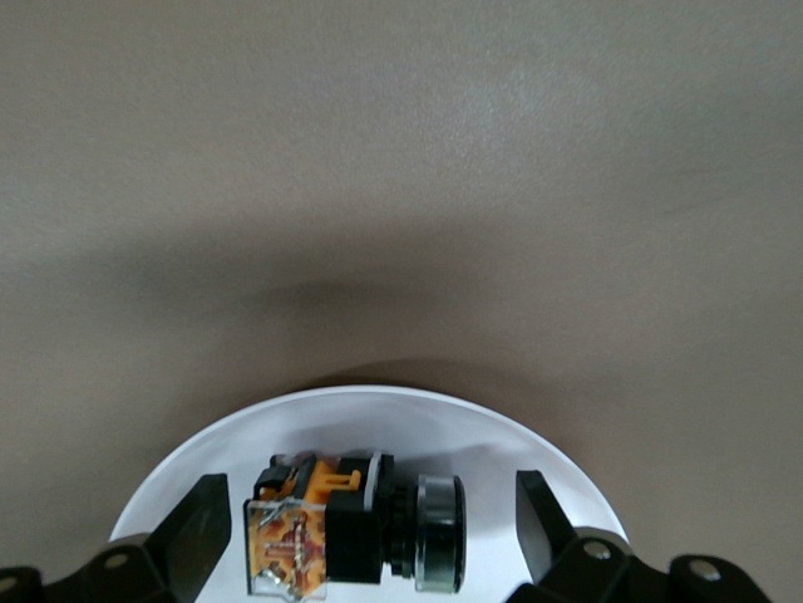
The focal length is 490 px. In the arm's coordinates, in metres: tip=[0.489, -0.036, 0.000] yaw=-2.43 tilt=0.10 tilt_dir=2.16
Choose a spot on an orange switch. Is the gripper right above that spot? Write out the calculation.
Orange switch: at (358, 529)
Where the gripper would land: (372, 480)
Offset right in the image ≈ -0.003 m
Offset up in the image ≈ -0.004 m
Image right, in the arm's axes = (cos(yaw), sin(yaw)) = (cos(-2.43), sin(-2.43)) = (-0.757, -0.653)
Image up, in the arm's axes = (-sin(yaw), cos(yaw)) = (0.653, -0.757)
Move = offset right × image right + offset up × image up = -0.003 × (-0.757, -0.653) + (-0.004) × (0.653, -0.757) = (0.000, 0.005) m
New position = tip + move = (0.489, -0.036) + (0.000, 0.005) = (0.489, -0.031) m
Length of the move = √(0.000² + 0.005²) = 0.005 m
Lined up (within 0.02 m)? 0.005 < 0.02, so yes
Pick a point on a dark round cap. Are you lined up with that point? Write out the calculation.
Dark round cap: at (439, 534)
Where the gripper would land: (372, 480)
Offset right in the image ≈ 0.022 m
Offset up in the image ≈ -0.007 m
Image right, in the arm's axes = (cos(yaw), sin(yaw)) = (cos(-2.43), sin(-2.43)) = (-0.757, -0.653)
Image up, in the arm's axes = (-sin(yaw), cos(yaw)) = (0.653, -0.757)
Move = offset right × image right + offset up × image up = 0.022 × (-0.757, -0.653) + (-0.007) × (0.653, -0.757) = (-0.021, -0.009) m
New position = tip + move = (0.489, -0.036) + (-0.021, -0.009) = (0.468, -0.045) m
Length of the move = √((-0.021)² + (-0.009)²) = 0.023 m
Lined up (within 0.02 m)? 0.023 ≥ 0.02, so no
